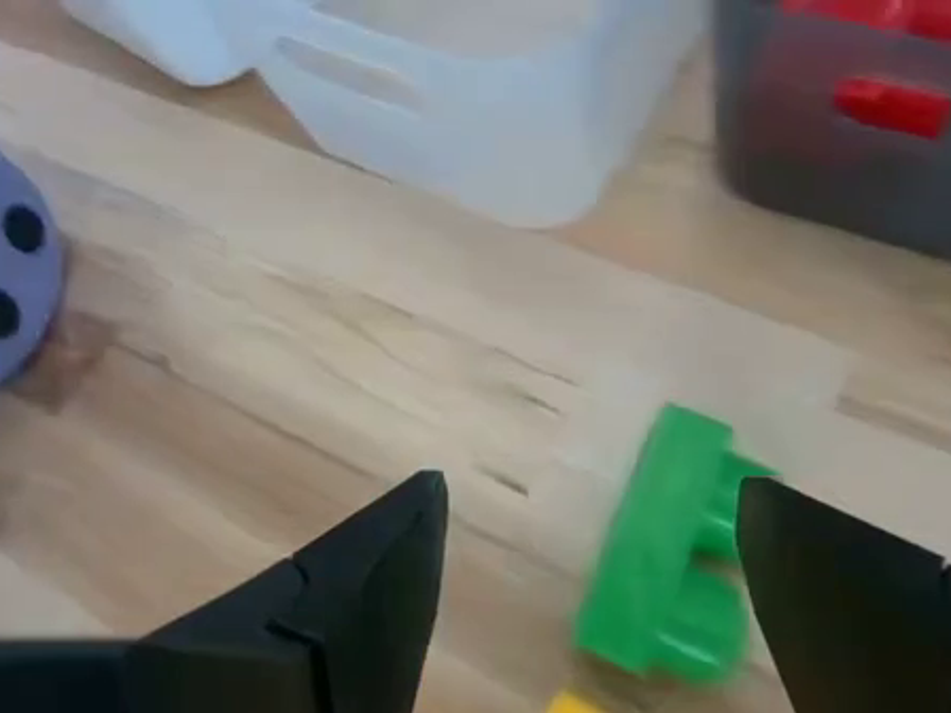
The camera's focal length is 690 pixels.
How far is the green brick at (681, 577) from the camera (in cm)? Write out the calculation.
Physical size ≈ 6.0 cm
Edge pixels: (648, 674), (731, 438)
Size in the image = √((731 - 648)² + (674 - 438)²) = 250 px
Distance = focal length · physical size / size in the image = 690 · 6.0 / 250 = 16.6 cm
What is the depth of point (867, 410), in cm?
19.9
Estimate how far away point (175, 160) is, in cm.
27.5
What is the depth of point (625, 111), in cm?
22.3
